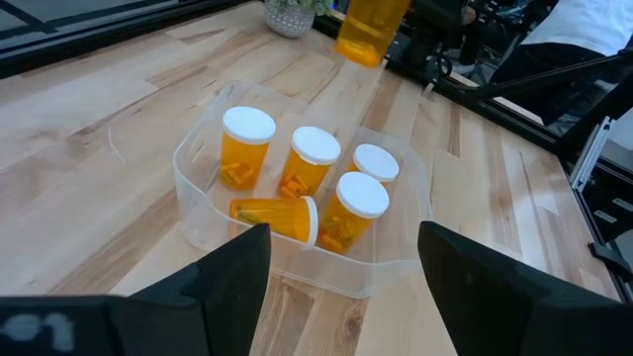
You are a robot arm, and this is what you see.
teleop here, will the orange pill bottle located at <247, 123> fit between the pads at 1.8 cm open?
No.

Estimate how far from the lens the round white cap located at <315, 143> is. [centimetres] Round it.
28 cm.

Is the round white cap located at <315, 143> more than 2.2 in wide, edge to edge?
No.

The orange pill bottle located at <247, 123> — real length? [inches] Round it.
3 in.

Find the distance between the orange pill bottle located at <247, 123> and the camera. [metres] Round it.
0.27 m.

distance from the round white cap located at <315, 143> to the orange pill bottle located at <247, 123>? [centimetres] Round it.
6 cm.

